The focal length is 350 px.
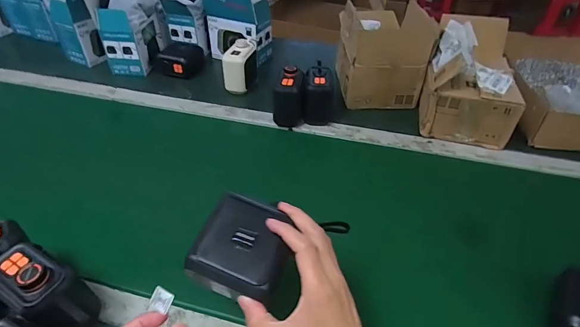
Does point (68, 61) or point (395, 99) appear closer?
point (395, 99)

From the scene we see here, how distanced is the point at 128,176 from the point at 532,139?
1.095 metres

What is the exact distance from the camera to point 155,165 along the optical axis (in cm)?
115.2

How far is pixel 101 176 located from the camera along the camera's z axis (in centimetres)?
111.4

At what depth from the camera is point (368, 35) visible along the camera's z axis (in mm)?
684

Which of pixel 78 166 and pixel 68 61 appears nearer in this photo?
pixel 68 61

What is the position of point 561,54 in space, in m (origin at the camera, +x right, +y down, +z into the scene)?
(0.753, -0.301, 0.979)

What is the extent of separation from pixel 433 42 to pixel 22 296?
28.43 inches

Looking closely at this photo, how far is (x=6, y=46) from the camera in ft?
3.442

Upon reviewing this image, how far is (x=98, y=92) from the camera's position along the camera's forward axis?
2.683ft

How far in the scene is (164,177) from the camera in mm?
1167

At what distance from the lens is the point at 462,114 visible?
2.065ft

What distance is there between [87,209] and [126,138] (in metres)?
0.251

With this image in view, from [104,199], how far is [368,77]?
905 millimetres

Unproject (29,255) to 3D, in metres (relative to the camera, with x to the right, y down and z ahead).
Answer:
(-0.269, 0.095, 0.365)

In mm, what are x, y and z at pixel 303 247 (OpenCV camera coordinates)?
(12, 73, 308)

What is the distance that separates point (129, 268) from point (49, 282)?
2.880 feet

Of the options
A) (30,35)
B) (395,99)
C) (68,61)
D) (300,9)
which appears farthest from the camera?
(300,9)

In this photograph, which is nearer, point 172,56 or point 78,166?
point 172,56

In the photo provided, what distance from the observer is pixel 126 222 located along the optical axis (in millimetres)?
1147

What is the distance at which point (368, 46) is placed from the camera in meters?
0.689

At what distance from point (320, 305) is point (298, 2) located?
1.936 metres

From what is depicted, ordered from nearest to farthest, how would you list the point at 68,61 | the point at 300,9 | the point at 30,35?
the point at 68,61 → the point at 30,35 → the point at 300,9
